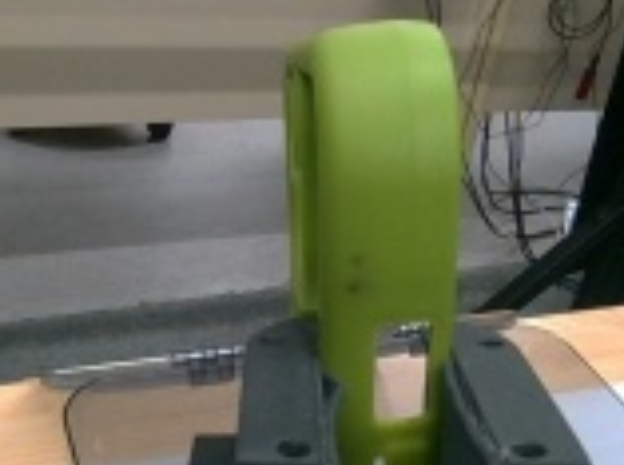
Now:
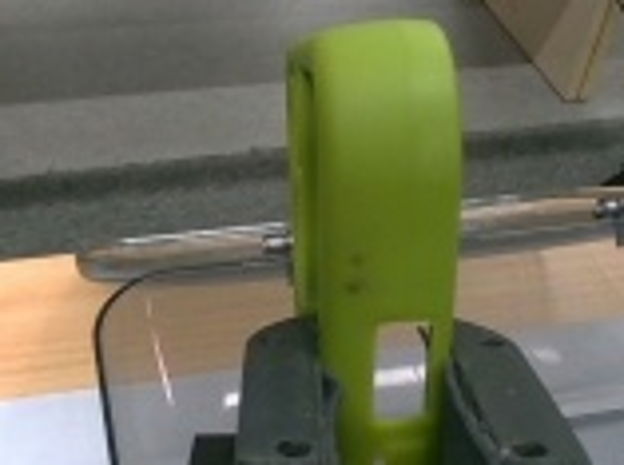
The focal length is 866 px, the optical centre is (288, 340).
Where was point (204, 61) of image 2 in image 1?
[95, 225]
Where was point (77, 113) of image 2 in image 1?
out of view
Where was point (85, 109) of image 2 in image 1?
out of view
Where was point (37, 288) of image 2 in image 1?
out of view
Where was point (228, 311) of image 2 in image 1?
[152, 404]
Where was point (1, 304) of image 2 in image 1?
out of view
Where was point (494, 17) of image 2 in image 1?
hidden
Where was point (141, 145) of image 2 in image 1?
[36, 301]
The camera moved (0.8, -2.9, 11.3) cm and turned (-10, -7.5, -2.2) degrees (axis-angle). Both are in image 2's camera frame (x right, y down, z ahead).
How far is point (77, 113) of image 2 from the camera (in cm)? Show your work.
Same point in image 1: out of view, so can't triangulate
Estimated depth: about 152.9 cm
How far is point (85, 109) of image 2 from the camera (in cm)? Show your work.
Same point in image 1: out of view, so can't triangulate
Estimated depth: about 153.7 cm
